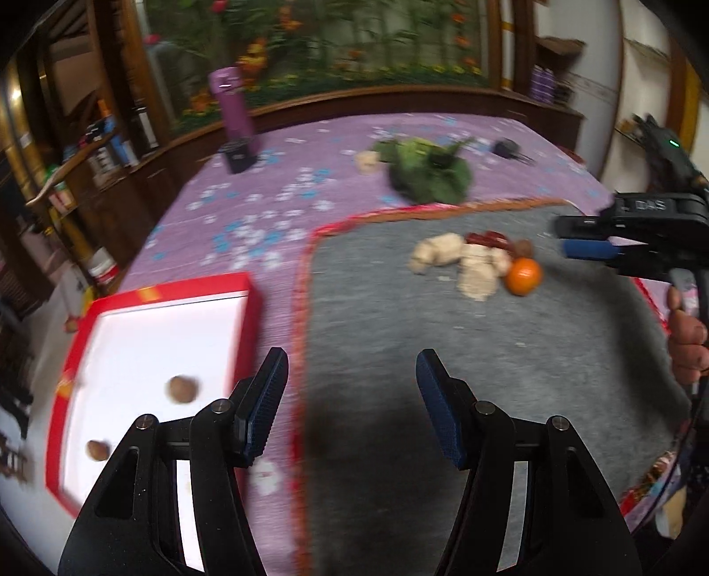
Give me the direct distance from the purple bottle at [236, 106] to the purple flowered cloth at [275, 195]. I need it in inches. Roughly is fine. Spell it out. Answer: eleven inches
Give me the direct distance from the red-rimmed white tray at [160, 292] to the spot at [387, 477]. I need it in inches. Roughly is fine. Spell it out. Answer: eleven inches
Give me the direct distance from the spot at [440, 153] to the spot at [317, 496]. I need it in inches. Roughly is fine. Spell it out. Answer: fourteen inches
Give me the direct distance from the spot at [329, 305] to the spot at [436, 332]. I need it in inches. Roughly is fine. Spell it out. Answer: four inches
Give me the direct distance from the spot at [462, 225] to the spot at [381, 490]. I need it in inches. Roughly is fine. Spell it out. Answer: eleven inches
